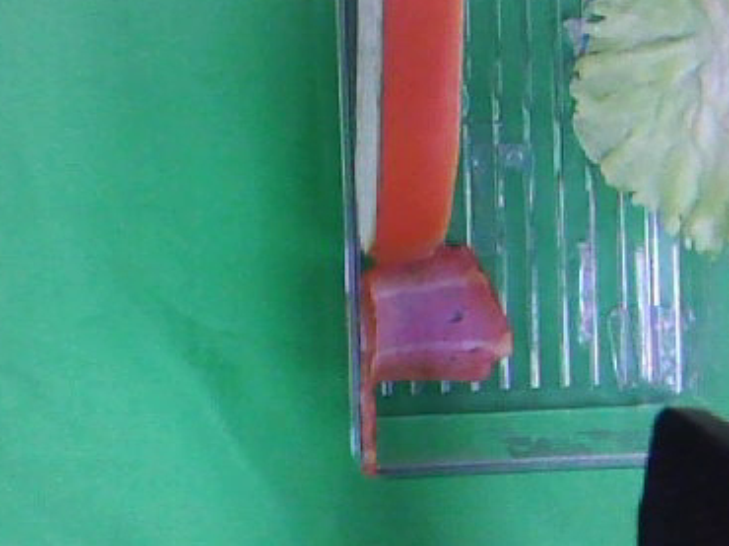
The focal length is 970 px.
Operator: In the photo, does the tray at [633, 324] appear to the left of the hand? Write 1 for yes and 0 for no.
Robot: 0
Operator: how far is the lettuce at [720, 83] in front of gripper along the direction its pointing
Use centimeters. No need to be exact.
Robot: around 22 centimeters
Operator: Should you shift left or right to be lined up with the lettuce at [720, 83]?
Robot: right
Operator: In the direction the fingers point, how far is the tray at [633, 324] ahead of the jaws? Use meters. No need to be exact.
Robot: around 0.22 meters
